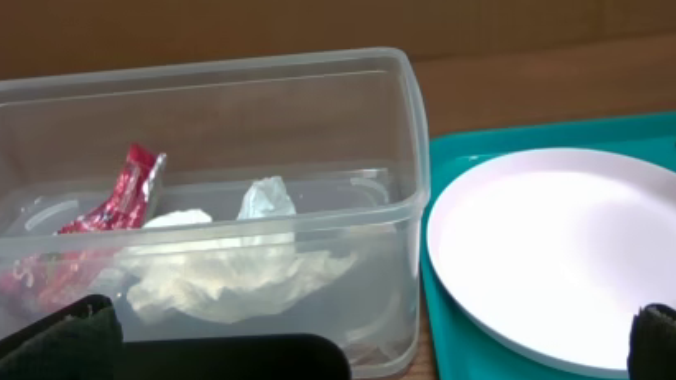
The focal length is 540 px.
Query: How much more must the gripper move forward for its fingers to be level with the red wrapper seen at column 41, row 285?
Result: ~11.3 centimeters.
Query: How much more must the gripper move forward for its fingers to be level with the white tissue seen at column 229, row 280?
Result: ~11.8 centimeters.
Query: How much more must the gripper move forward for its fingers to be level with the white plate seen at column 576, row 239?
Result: ~20.4 centimeters.
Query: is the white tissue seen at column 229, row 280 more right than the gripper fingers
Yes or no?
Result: No.
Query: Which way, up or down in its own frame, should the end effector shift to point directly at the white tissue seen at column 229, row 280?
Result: Down.
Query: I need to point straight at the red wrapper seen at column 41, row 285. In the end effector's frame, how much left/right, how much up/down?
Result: Left: 15.0 centimeters, then down: 9.2 centimeters.
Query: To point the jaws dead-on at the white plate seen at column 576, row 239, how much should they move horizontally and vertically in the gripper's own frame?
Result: Right: 12.6 centimeters, then down: 13.5 centimeters.
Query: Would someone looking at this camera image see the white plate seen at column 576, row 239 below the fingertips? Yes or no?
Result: No.
